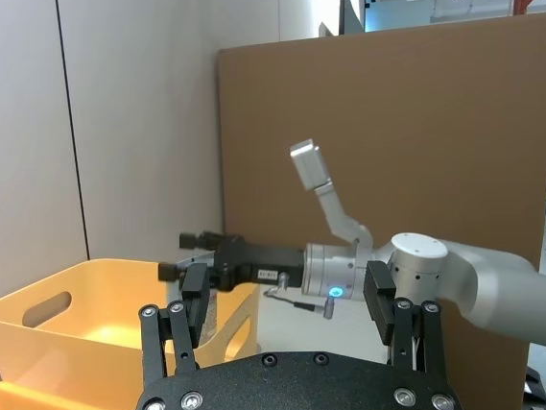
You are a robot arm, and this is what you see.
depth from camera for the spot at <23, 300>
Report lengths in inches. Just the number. 19.1
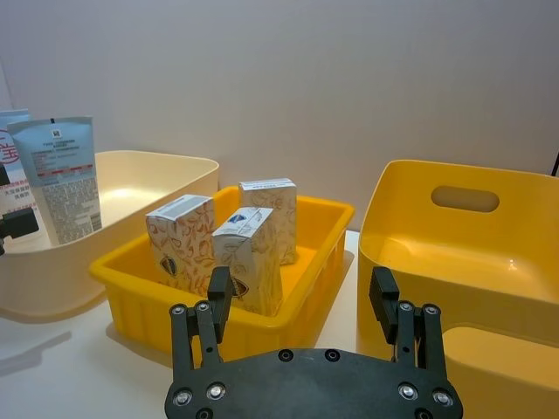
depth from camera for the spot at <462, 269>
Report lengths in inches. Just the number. 16.9
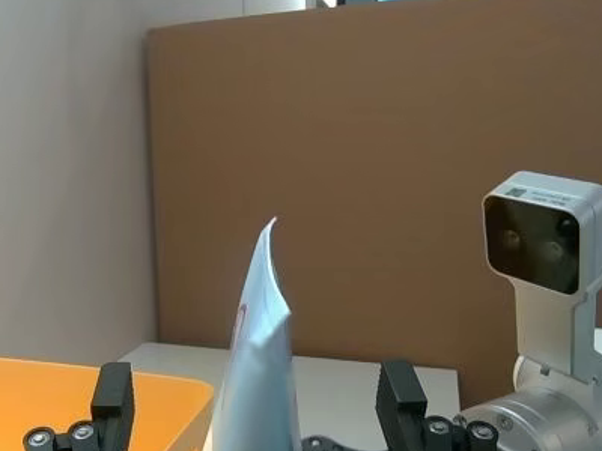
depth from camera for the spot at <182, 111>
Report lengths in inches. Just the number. 36.4
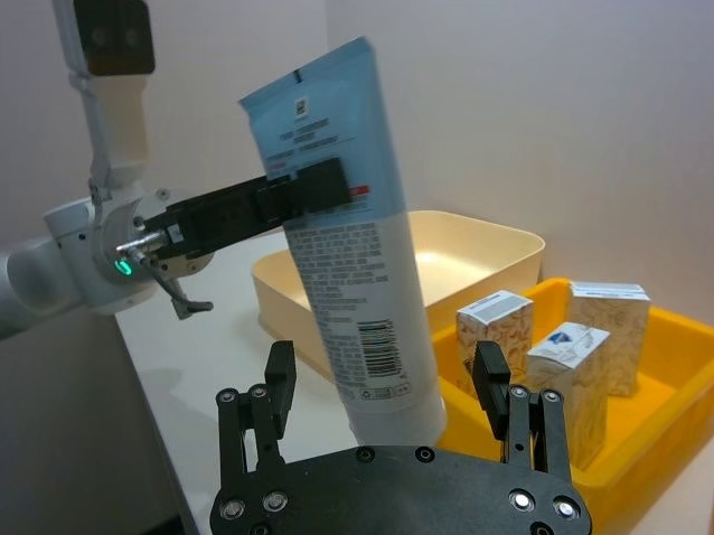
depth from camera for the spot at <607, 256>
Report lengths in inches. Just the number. 20.7
